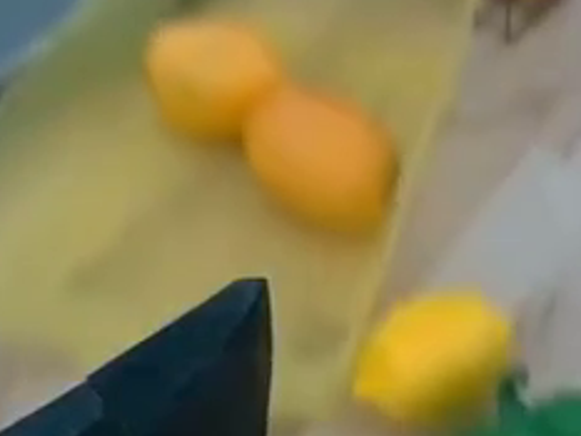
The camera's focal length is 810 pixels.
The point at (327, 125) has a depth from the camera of 37 centimeters.
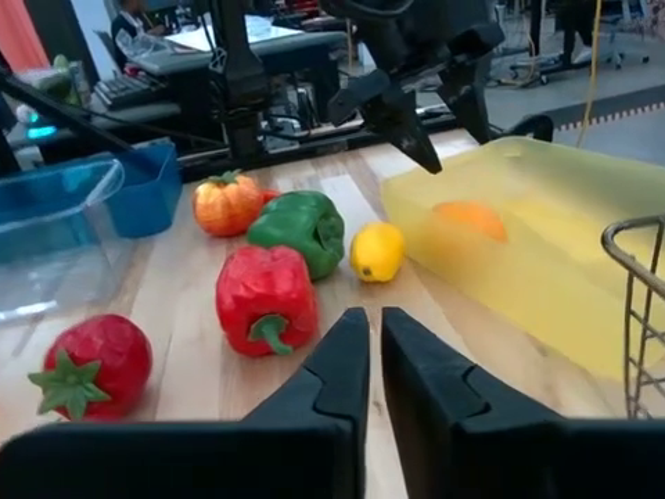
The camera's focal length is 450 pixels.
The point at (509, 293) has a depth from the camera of 32 centimeters.
